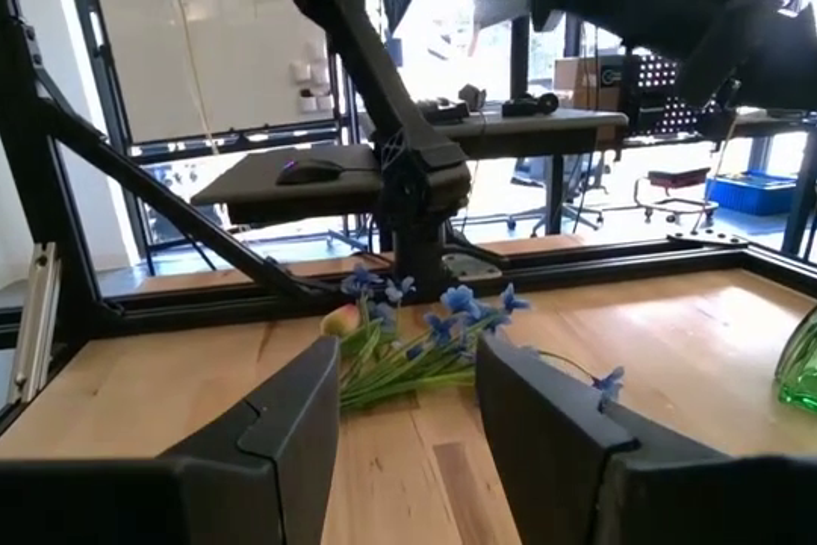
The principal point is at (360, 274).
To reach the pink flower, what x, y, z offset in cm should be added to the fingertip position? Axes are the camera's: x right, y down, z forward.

(-3.6, 2.6, 33.1)

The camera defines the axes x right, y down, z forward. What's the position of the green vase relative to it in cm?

(29.6, 7.1, 32.9)

